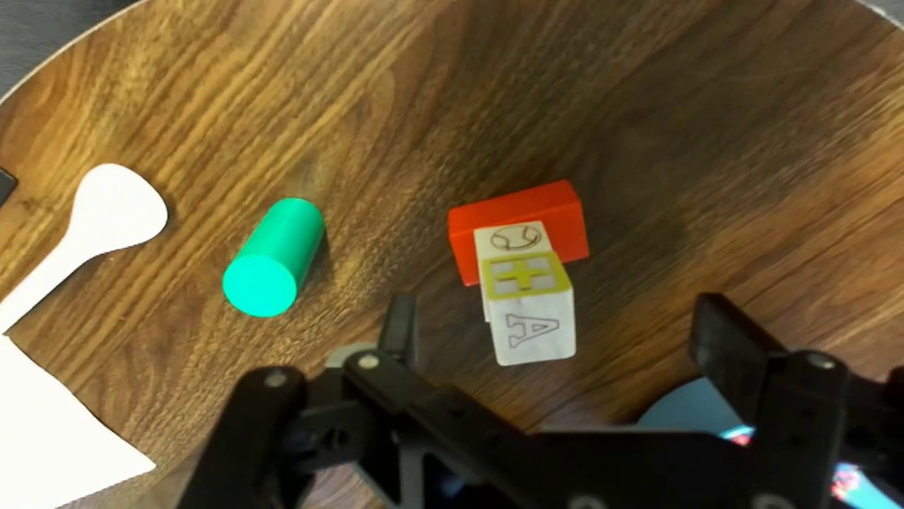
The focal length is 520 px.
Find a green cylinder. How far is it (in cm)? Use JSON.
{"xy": [265, 274], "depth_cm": 20.1}
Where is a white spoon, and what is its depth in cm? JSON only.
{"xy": [117, 220], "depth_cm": 24.3}
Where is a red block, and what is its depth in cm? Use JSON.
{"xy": [547, 203], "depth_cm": 23.1}
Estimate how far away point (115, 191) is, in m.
0.24
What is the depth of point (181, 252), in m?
0.26
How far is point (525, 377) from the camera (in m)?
0.31
